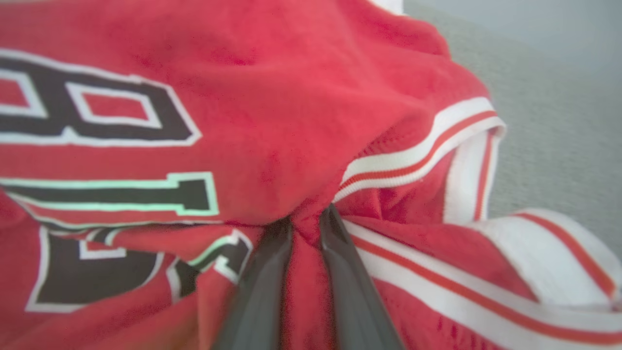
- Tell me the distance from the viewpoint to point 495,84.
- Somewhere near 16 centimeters.
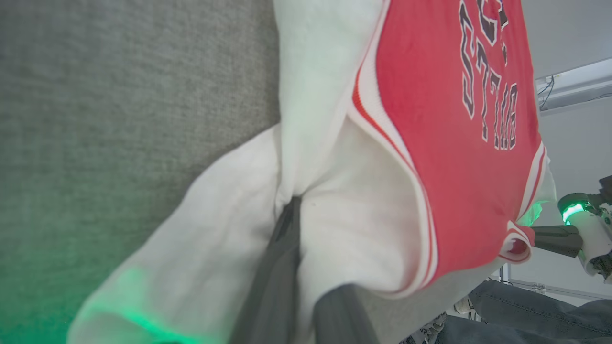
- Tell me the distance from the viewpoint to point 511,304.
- Somewhere near 70 centimeters.
